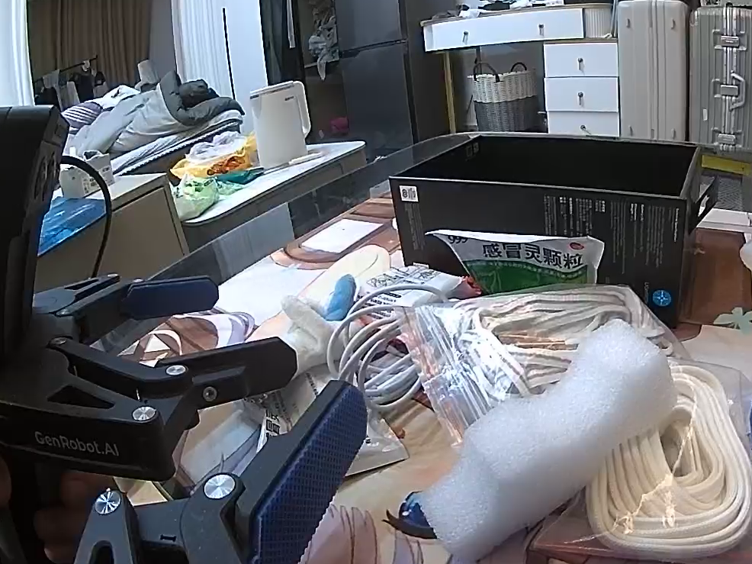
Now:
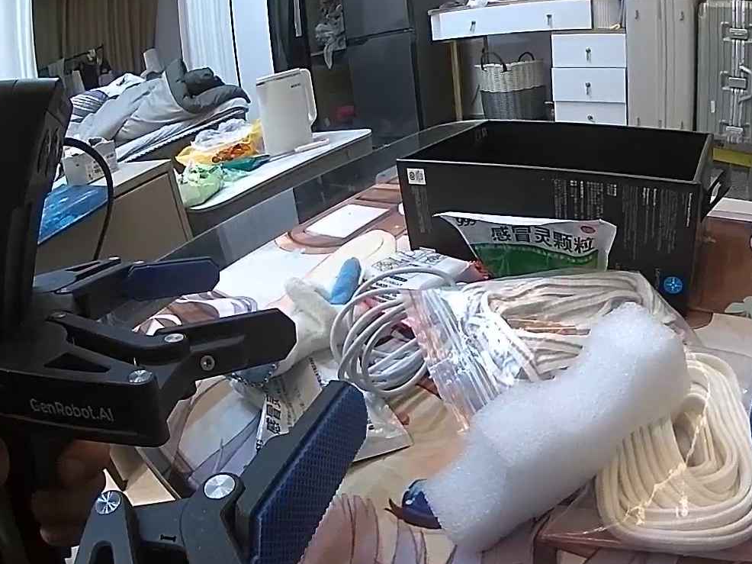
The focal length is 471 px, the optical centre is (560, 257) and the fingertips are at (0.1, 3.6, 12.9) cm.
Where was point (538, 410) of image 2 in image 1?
[528, 424]
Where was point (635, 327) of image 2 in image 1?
[621, 344]
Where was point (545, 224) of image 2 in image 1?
[535, 241]
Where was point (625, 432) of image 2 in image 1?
[613, 444]
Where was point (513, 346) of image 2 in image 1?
[504, 362]
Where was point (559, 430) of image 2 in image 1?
[548, 443]
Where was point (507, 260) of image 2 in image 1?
[499, 276]
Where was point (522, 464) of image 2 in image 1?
[512, 476]
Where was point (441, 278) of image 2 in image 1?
[434, 295]
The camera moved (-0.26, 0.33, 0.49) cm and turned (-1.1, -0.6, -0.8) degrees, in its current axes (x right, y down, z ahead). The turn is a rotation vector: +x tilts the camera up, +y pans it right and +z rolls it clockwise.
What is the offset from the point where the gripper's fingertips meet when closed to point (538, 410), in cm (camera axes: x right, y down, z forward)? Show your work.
Same point in image 1: (528, 424)
Lens distortion: small
Corrected for the turn = (528, 424) rotated by (1.1, 0.6, 0.8) degrees = (531, 413)
Disparity in x = 531 - 538 = -7 px, too small to triangulate
Depth ~ 12.8 cm
Right of the camera = (x - centre x) * depth / focal length = (538 - 560) * 12.8 / 471 = -0.6 cm
Down from the camera = (y - centre y) * depth / focal length = (410 - 257) * 12.8 / 471 = 4.2 cm
From the fingertips = (right, down, depth) - fingertips = (-0.6, 4.2, 12.8) - (0.1, 3.6, 12.9) = (-0.7, 0.6, -0.1) cm
Between the fingers? yes
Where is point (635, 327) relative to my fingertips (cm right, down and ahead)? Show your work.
Same point in image 1: (621, 344)
Lens distortion: too large to triangulate
Depth ~ 13.8 cm
Right of the camera = (x - centre x) * depth / focal length = (635 - 560) * 13.8 / 471 = 2.2 cm
Down from the camera = (y - centre y) * depth / focal length = (327 - 257) * 13.8 / 471 = 2.1 cm
From the fingertips = (right, down, depth) - fingertips = (2.2, 2.1, 13.8) - (0.1, 3.6, 12.9) = (2.1, -1.5, 0.9) cm
Between the fingers? maybe
